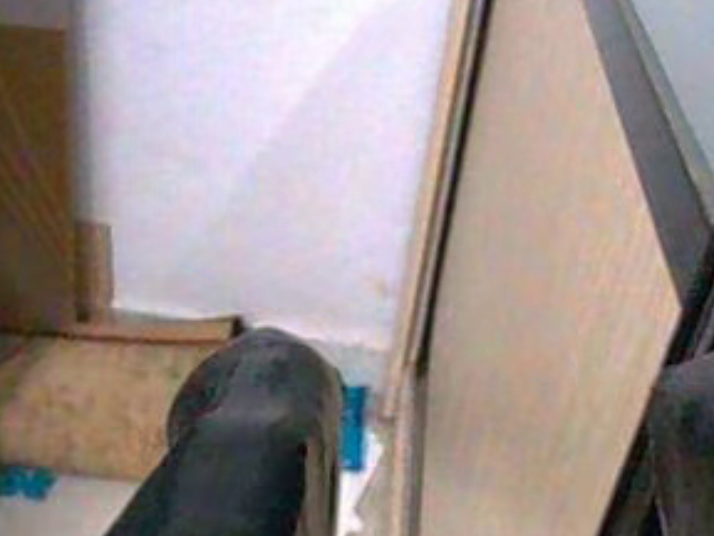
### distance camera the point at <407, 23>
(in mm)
1015 mm.

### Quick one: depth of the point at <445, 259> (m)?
1.073 m.

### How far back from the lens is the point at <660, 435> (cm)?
9.8 cm.

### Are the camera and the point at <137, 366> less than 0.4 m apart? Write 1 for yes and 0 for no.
0

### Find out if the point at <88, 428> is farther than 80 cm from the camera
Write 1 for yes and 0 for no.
1

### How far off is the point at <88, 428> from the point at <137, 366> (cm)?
8.9 cm.

